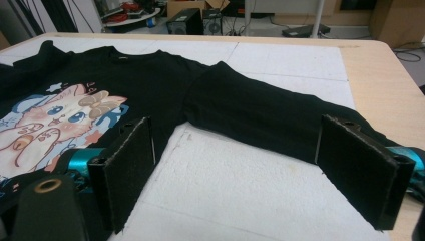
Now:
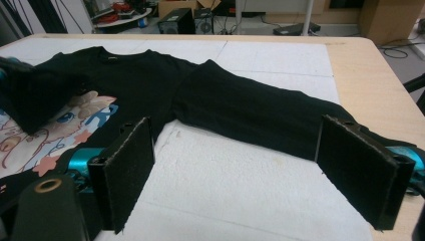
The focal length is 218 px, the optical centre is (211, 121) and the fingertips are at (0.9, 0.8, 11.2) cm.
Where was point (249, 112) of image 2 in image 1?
[261, 116]
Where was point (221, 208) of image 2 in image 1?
[233, 215]
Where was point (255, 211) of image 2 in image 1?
[268, 219]
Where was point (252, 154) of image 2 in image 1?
[265, 159]
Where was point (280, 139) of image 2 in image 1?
[293, 144]
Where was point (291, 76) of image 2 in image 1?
[304, 80]
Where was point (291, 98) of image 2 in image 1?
[304, 103]
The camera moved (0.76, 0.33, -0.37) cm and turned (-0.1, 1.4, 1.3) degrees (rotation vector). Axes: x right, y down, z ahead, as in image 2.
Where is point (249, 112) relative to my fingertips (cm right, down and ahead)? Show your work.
Same point in image 1: (261, 116)
Lens distortion: small
Without the rotation = (261, 116) rotated by (0.1, -1.4, -1.3) degrees = (255, 115)
Disparity in x = 255 - 249 = 6 px, too small to triangulate
Depth by eye: about 27.2 cm
Right of the camera = (x - centre x) * depth / focal length = (249 - 211) * 27.2 / 218 = 4.7 cm
Down from the camera = (y - centre y) * depth / focal length = (112 - 121) * 27.2 / 218 = -1.1 cm
From the fingertips = (right, down, depth) - fingertips = (4.7, -1.1, 27.2) - (0.9, 0.8, 11.2) = (3.8, -1.9, 16.0) cm
Would closing now pinch that exact spot? no
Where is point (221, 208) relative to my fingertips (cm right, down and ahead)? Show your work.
Same point in image 1: (233, 215)
Lens distortion: small
Without the rotation = (233, 215) rotated by (0.1, -1.4, -1.3) degrees = (230, 214)
Disparity in x = 230 - 221 = 9 px, too small to triangulate
Depth by eye: about 18.6 cm
Right of the camera = (x - centre x) * depth / focal length = (221 - 211) * 18.6 / 218 = 0.9 cm
Down from the camera = (y - centre y) * depth / focal length = (208 - 121) * 18.6 / 218 = 7.4 cm
From the fingertips = (right, down, depth) - fingertips = (0.9, 7.4, 18.6) - (0.9, 0.8, 11.2) = (0.0, 6.6, 7.4) cm
Would closing now pinch that exact spot? no
